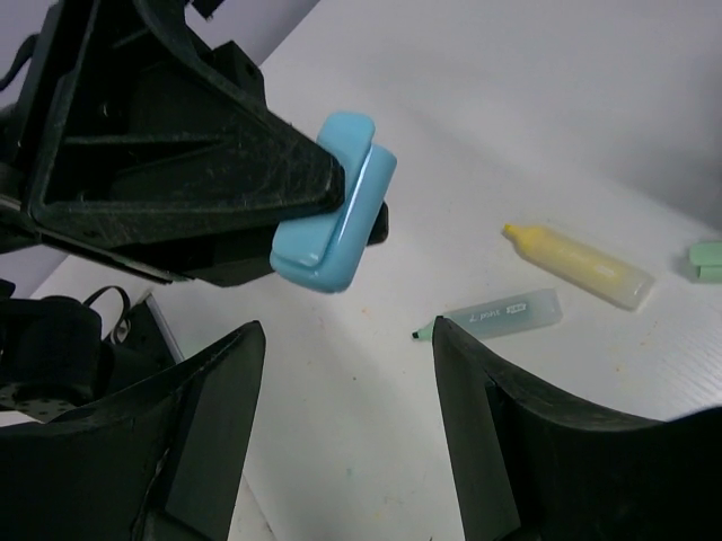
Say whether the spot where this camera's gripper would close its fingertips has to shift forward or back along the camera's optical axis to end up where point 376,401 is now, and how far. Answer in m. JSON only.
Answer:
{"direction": "forward", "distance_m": 0.177}

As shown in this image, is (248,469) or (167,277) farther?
(248,469)

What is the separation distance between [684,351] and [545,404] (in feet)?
0.763

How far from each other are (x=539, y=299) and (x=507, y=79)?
20.9 centimetres

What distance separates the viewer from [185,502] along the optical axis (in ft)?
0.276

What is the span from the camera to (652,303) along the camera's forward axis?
0.269 m

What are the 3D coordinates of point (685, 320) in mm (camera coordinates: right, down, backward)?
(189, 28, -258)

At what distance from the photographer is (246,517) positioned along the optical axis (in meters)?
0.335

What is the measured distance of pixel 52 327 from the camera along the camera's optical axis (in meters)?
0.328

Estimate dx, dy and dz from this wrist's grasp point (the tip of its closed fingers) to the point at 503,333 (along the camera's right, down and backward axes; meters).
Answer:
(0.099, 0.021, -0.150)

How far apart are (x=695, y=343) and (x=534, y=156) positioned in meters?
0.171

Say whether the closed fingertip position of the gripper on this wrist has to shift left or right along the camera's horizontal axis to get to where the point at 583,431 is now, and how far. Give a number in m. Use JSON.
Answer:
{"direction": "right", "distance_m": 0.031}

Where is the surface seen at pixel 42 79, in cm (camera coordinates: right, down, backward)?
(-9.8, -5.9, -13.4)

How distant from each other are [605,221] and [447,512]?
0.218 meters

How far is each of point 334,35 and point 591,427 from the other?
562 mm

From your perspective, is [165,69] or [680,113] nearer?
[165,69]

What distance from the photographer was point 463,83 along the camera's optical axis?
1.335 feet

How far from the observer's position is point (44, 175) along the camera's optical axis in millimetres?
118

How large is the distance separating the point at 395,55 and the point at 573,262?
300 mm

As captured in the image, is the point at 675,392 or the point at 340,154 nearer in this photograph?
the point at 340,154

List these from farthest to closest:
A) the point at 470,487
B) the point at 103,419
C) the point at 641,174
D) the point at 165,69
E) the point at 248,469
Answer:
the point at 248,469 > the point at 641,174 > the point at 165,69 > the point at 470,487 > the point at 103,419

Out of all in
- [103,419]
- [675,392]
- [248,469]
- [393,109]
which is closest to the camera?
[103,419]

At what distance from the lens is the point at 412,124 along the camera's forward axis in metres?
0.416

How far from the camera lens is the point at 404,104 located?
43.1 centimetres

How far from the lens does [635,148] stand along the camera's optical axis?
311 mm

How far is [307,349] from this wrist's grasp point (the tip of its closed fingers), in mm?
230

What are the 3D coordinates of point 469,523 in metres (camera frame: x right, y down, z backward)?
(0.024, 0.056, -0.099)
